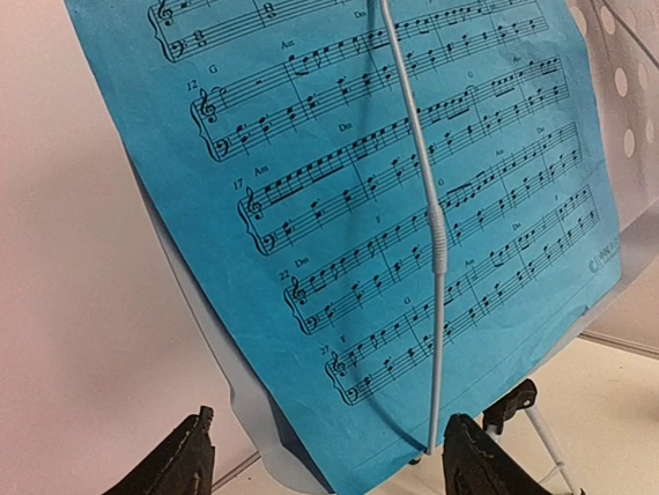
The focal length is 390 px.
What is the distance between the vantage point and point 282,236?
0.434 ft

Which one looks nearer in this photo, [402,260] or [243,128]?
[243,128]

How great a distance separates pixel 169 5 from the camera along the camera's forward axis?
101mm

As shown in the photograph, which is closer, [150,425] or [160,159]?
[160,159]

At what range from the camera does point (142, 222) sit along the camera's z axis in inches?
17.72

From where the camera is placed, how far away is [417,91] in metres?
0.141

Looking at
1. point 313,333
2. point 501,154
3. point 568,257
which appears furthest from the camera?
point 568,257

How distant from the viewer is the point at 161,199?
0.378 ft

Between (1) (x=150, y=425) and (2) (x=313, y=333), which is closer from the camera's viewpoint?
(2) (x=313, y=333)

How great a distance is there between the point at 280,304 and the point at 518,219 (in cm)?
11.7

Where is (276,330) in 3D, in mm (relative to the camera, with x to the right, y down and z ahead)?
(-19, 29, 137)

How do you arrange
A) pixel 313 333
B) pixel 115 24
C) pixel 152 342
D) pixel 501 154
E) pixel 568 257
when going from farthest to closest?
pixel 152 342 → pixel 568 257 → pixel 501 154 → pixel 313 333 → pixel 115 24

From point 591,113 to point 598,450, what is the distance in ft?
1.857

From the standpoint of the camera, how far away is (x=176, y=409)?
523 mm

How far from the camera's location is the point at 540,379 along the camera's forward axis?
2.112ft

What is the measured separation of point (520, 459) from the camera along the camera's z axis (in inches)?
19.96

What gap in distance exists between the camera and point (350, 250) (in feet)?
0.466

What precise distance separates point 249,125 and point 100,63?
5.3 centimetres

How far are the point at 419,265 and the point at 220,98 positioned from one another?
9.7 cm

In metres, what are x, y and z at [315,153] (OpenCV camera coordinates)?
(-0.005, -0.032, 0.132)

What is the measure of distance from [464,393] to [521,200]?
3.68 inches

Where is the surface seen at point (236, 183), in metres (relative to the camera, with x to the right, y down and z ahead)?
(-0.030, -0.021, 0.124)

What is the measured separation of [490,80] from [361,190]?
0.268 feet
